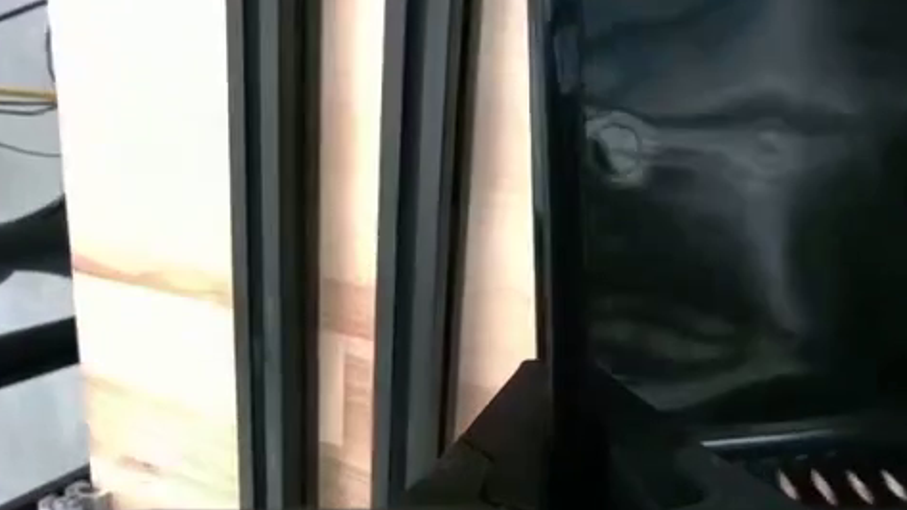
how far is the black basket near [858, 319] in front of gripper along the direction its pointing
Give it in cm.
About 5.3 cm.
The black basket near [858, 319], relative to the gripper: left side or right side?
Right.
